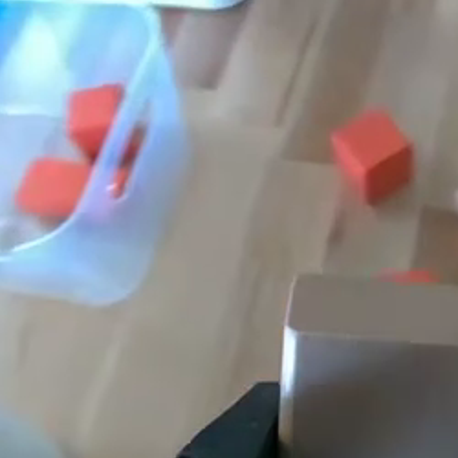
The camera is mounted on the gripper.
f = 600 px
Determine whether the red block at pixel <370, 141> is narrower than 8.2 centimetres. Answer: Yes.
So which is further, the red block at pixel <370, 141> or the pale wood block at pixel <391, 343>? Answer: The red block is more distant.
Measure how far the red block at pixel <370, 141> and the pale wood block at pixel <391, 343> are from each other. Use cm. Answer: Estimated: 23.0 centimetres.
